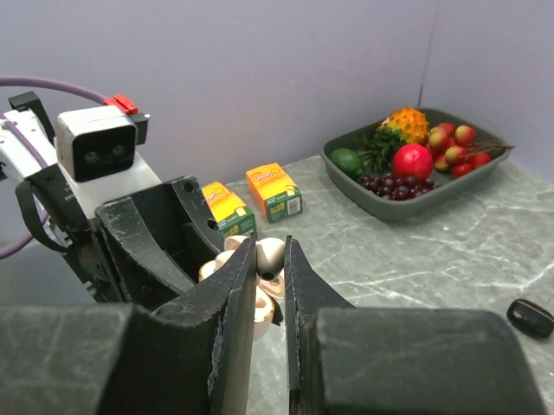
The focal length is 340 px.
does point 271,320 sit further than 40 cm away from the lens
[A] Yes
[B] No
[B]
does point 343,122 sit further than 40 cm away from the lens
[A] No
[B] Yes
[B]
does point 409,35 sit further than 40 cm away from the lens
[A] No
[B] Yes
[B]
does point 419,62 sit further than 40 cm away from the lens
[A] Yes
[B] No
[A]
